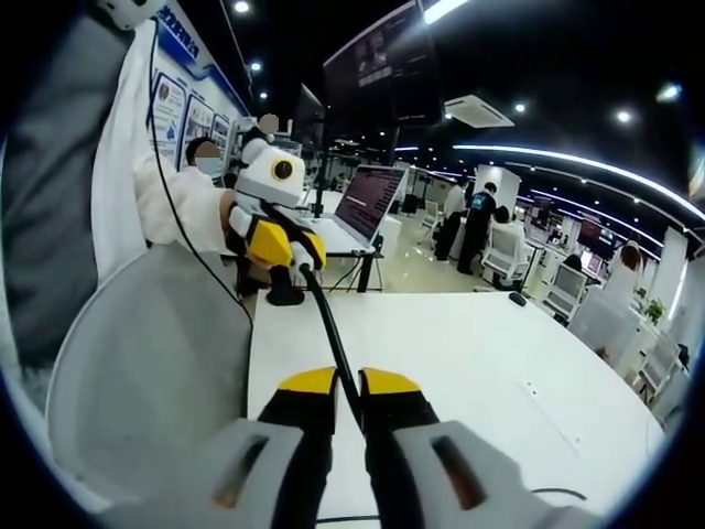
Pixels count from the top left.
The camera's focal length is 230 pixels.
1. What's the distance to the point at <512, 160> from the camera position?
4.220 metres
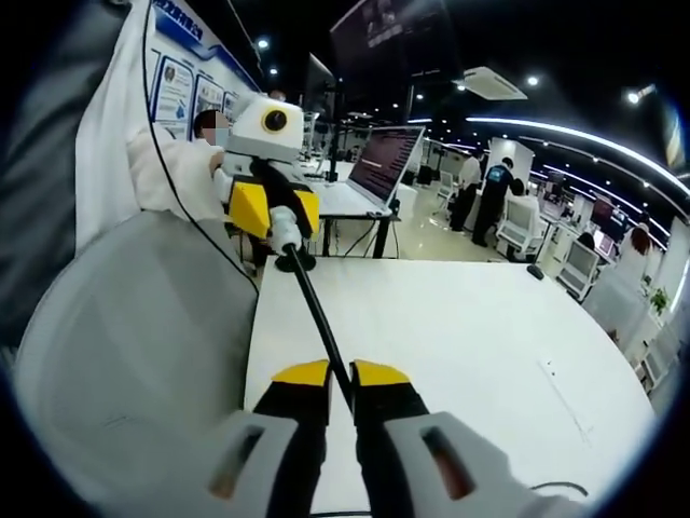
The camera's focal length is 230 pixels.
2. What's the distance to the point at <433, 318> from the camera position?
0.455 metres
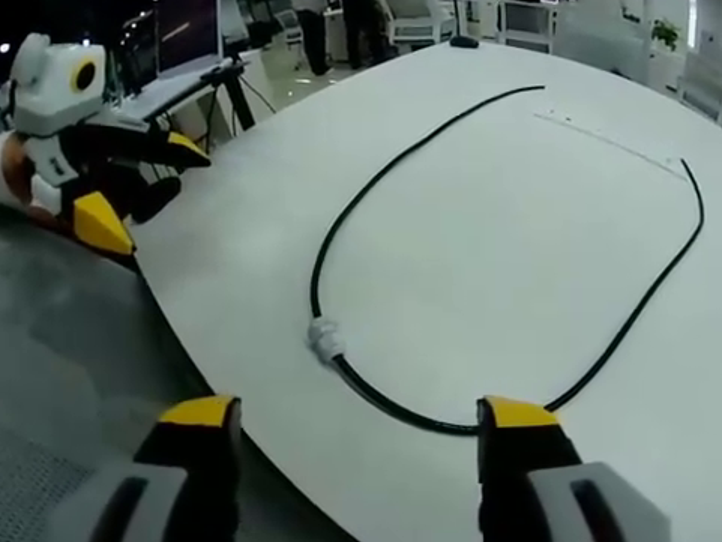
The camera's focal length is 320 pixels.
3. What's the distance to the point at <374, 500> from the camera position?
0.155 metres
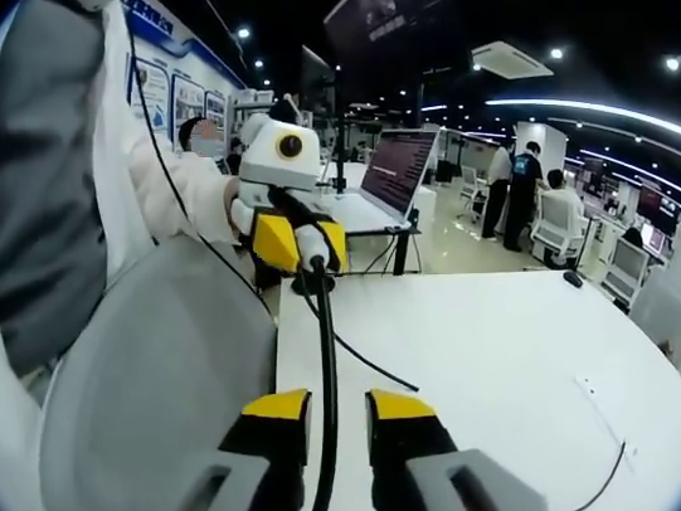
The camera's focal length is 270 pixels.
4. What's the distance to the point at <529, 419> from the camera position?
0.283 metres
